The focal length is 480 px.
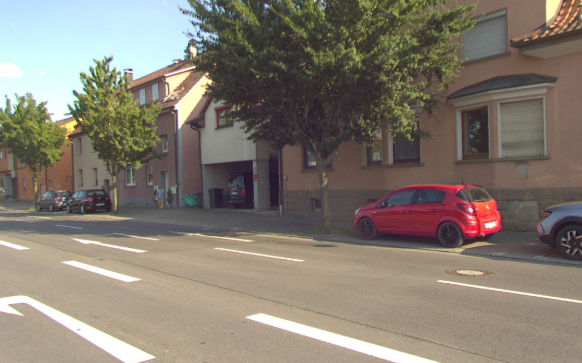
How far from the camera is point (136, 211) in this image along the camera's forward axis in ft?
107

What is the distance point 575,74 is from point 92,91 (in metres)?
23.6

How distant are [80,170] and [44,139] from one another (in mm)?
4941

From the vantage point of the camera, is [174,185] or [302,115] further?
[174,185]

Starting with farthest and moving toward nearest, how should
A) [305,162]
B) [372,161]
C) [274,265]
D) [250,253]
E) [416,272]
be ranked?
[305,162] > [372,161] > [250,253] > [274,265] > [416,272]

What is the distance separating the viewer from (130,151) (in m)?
26.9

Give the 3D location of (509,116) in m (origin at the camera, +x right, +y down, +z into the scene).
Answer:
(6.09, -1.76, 13.44)

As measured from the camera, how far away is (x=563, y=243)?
9.32 metres

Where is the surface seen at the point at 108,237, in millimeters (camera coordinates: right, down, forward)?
(-6274, 1886, 16423)

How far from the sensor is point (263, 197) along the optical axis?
74.9 ft

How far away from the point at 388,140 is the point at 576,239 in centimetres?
782

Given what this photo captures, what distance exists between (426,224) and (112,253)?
7686 mm

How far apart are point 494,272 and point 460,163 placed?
6.61 meters

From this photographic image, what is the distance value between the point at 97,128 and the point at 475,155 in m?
19.4

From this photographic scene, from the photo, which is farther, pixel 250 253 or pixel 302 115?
pixel 302 115

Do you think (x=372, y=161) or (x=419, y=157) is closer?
(x=419, y=157)

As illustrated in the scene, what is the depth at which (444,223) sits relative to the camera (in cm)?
1126

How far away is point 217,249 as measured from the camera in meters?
12.8

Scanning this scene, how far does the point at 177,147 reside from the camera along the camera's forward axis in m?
28.5

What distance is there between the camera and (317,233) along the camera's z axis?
15316 mm

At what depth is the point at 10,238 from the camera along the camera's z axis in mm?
16306

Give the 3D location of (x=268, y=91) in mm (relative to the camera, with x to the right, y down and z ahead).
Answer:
(-669, -2582, 14246)

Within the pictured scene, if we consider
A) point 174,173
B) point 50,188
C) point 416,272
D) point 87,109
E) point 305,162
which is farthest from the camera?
point 50,188
